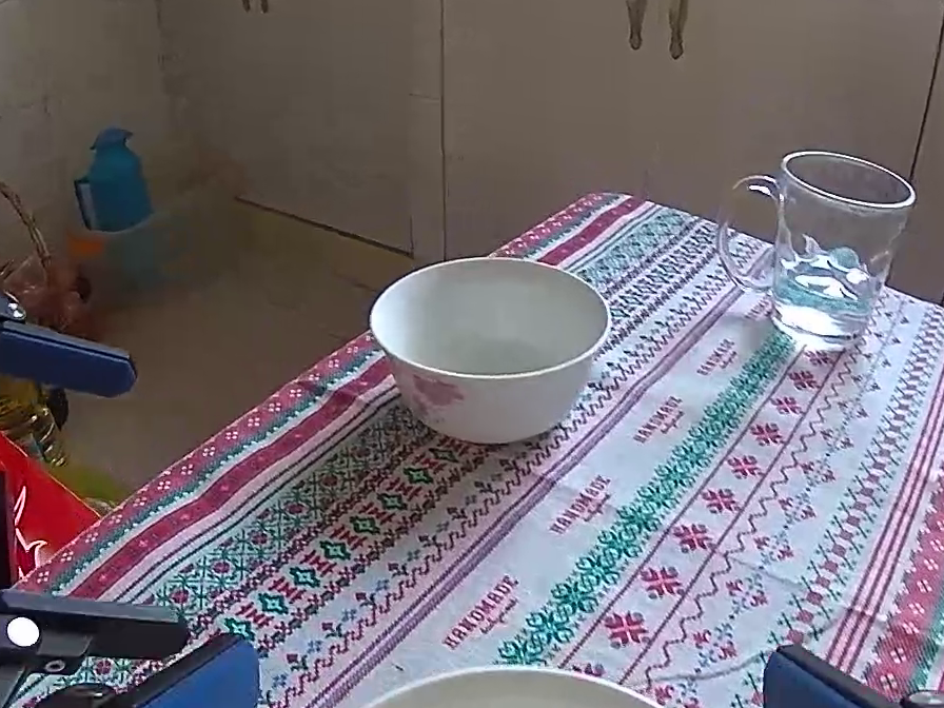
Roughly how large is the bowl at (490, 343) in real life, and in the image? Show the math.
Real size ≈ 10.0 cm
Opposite edges: (382, 350), (596, 350)
Size in pixels = 596 - 382 = 214 px
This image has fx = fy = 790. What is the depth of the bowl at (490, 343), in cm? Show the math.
Depth = focal length × real size / size in pixels = 790 × 10.0 / 214 = 36.9 cm
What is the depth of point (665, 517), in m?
0.332
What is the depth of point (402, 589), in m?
0.303
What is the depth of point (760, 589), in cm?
30.2
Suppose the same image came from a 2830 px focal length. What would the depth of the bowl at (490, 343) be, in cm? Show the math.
Depth = focal length × real size / size in pixels = 2830 × 10.0 / 214 = 132.2 cm
